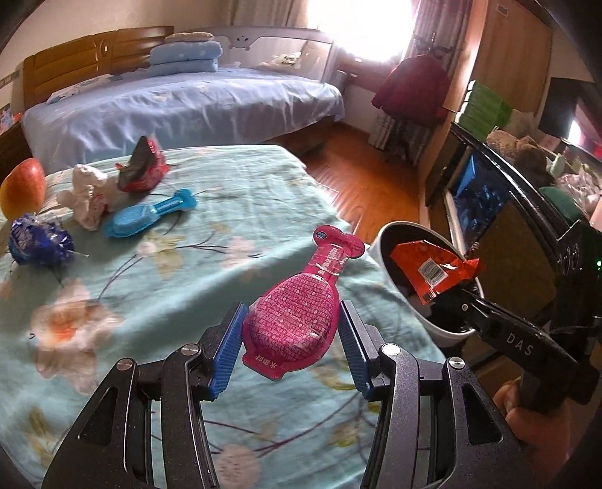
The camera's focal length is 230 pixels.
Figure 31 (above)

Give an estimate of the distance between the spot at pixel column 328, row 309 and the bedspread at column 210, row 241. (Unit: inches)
5.6
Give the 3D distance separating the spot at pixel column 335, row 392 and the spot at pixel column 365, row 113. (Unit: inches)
105.3
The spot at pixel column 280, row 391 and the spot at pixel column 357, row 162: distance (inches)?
72.2
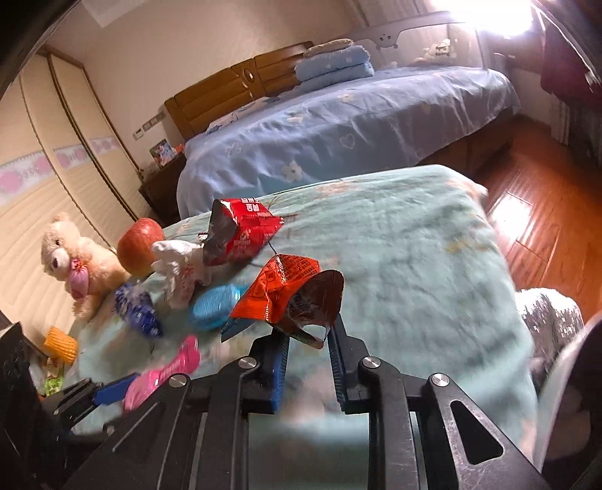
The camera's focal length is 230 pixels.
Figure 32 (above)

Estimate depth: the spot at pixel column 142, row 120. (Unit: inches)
62.4
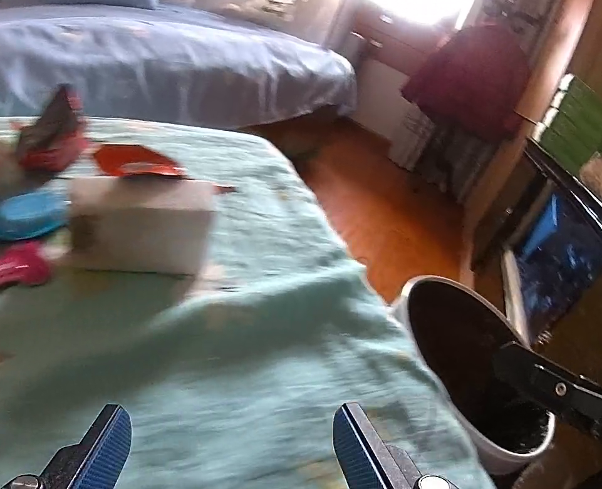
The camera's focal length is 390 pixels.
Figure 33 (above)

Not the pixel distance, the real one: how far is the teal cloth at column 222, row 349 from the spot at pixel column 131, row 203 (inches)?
3.4
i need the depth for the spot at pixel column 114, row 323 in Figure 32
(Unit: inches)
10.4
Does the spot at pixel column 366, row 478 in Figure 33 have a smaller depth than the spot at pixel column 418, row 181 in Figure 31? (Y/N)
Y
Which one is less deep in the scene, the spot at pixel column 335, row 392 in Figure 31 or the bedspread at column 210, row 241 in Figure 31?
spot at pixel column 335, row 392 in Figure 31
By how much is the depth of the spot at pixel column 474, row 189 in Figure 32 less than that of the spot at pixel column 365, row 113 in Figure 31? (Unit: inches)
76.3
